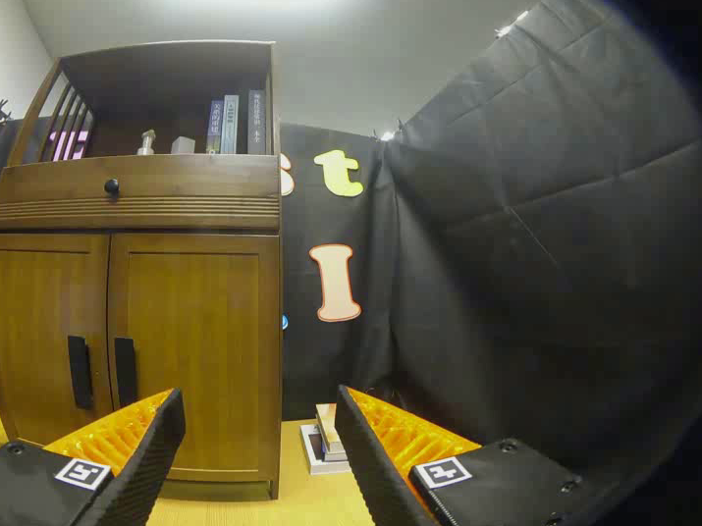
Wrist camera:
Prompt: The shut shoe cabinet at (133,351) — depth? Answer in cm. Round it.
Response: ~38 centimeters

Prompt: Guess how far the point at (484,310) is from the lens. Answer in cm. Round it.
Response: ~87 centimeters

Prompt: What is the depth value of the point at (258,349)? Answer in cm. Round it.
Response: ~47 centimeters

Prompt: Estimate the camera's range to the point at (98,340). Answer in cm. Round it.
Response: ~37 centimeters

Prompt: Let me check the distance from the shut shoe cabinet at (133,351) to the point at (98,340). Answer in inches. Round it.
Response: ~3 inches

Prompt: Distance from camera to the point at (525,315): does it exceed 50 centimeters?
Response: Yes

